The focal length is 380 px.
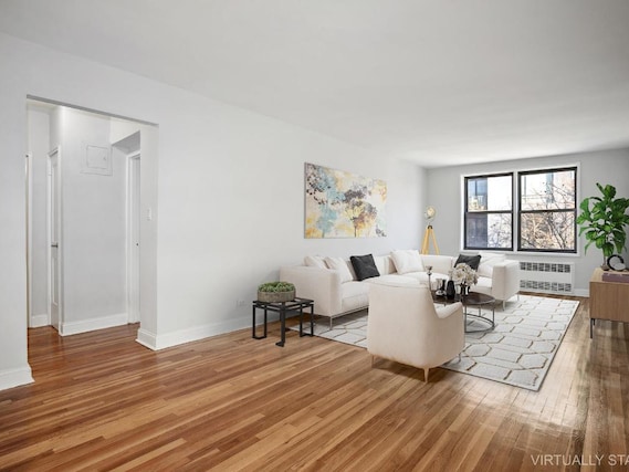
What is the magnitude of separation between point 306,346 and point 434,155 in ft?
16.4

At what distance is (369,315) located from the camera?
336 cm

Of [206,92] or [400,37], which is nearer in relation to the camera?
[400,37]

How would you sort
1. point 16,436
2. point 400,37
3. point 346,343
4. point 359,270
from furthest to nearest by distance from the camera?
point 359,270 → point 346,343 → point 400,37 → point 16,436

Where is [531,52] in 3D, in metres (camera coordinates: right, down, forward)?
(1.78, -1.51, 3.09)

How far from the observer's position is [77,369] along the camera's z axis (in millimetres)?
3324

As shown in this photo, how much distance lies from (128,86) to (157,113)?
13.4 inches

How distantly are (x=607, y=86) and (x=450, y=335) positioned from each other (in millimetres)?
3047

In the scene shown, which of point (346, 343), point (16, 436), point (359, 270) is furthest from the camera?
point (359, 270)

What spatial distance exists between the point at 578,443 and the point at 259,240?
370cm

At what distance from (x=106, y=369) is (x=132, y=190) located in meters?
2.52

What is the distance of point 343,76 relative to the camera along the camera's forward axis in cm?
363

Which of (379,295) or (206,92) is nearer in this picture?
(379,295)

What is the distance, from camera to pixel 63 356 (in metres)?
3.66

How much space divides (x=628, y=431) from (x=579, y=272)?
5647 mm

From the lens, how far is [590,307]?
4229mm

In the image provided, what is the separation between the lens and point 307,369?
3.32 metres

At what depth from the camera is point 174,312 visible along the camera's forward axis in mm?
4020

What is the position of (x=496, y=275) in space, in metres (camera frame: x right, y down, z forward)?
(2.71, 0.59, 5.57)

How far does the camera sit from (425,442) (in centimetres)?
218

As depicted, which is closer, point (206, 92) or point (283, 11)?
point (283, 11)

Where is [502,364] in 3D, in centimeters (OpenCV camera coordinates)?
(172, 117, 343)

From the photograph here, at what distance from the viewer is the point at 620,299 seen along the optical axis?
405 centimetres
